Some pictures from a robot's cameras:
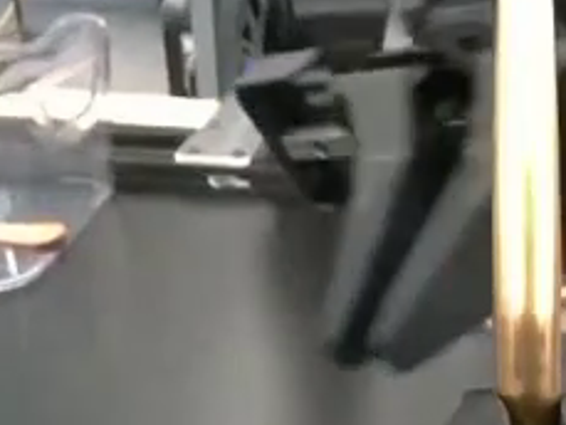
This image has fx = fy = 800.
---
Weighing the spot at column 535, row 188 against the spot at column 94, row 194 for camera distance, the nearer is the spot at column 535, row 188.
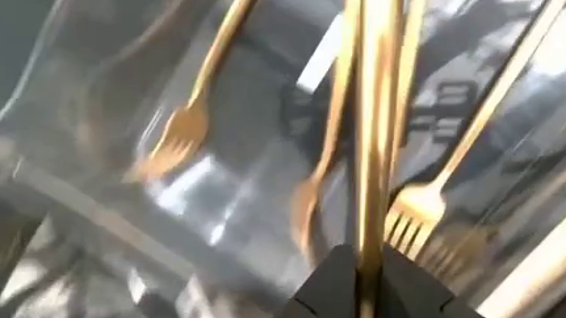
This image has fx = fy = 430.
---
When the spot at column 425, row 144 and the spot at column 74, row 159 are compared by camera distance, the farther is the spot at column 74, row 159.
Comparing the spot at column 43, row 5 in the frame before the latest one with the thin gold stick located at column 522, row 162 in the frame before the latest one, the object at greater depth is the spot at column 43, row 5 in the frame before the latest one.
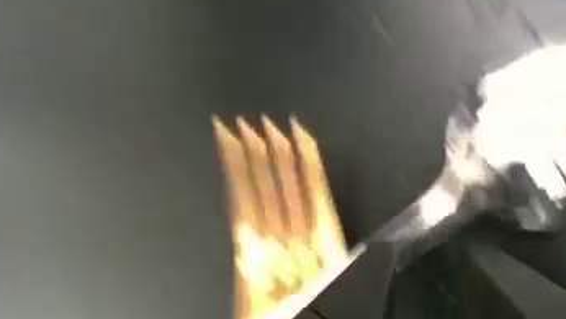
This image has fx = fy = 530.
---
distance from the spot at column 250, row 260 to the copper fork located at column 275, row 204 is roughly 1.6cm
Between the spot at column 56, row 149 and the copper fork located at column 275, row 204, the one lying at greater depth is the spot at column 56, row 149.
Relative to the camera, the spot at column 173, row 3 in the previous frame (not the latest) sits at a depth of 21.3cm.
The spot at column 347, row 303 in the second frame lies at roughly 7.0cm from the camera.
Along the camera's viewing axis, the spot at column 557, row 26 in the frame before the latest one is 17.4cm out.
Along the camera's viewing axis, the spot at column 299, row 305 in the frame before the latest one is 7.0cm out.
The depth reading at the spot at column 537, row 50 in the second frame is 17.8cm.
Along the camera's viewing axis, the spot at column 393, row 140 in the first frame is 19.6cm out.
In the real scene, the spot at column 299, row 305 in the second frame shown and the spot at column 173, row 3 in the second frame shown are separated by 18.2cm, point to point.
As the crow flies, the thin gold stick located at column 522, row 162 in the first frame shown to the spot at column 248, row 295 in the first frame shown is 33.6cm.
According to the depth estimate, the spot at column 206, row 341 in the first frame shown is 39.4cm from the camera.
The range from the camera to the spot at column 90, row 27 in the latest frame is 16.7cm.
